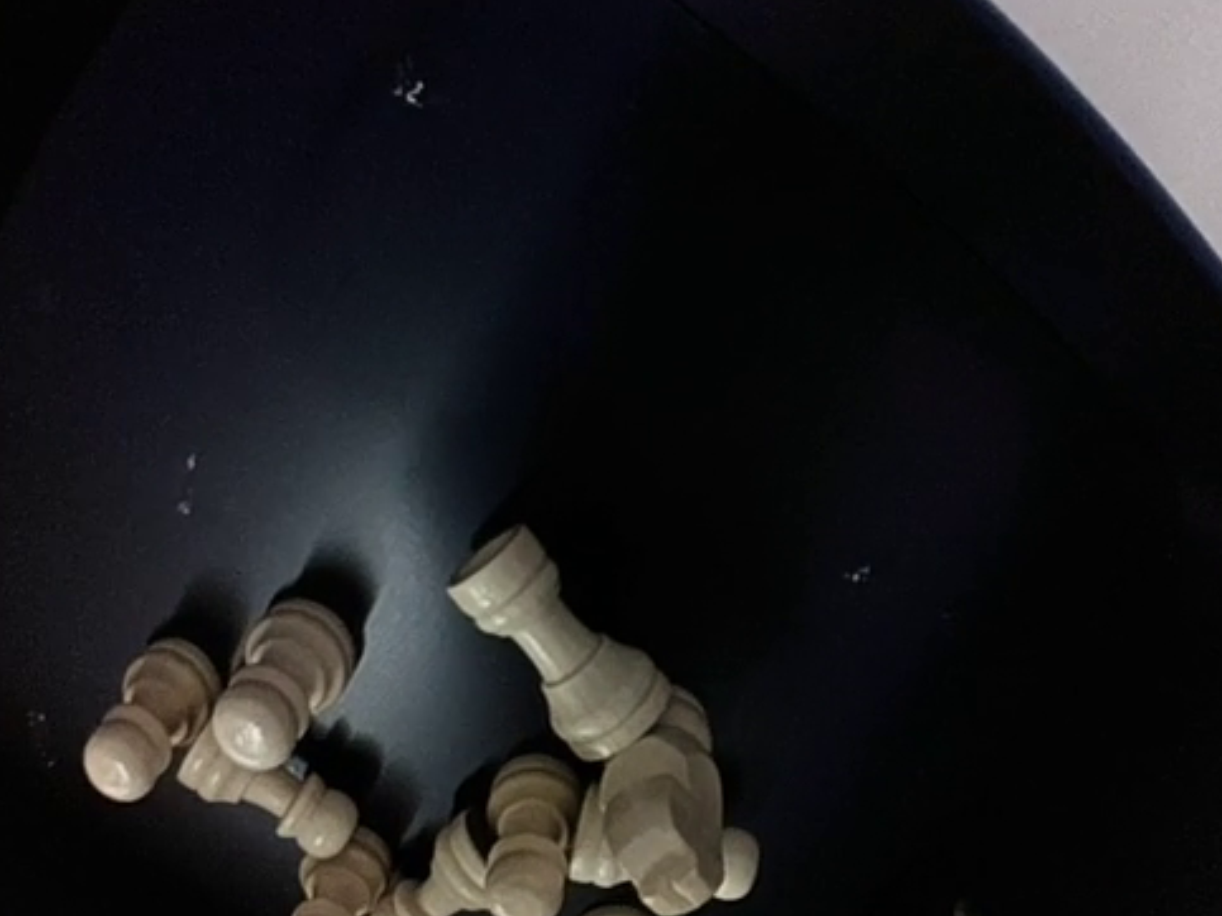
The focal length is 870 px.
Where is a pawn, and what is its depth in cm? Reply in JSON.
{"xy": [168, 687], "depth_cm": 10.9}
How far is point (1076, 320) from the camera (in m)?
0.106
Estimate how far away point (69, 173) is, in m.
0.093
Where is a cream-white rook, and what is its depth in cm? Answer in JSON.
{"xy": [608, 692], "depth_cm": 11.3}
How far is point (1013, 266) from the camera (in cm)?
10.7
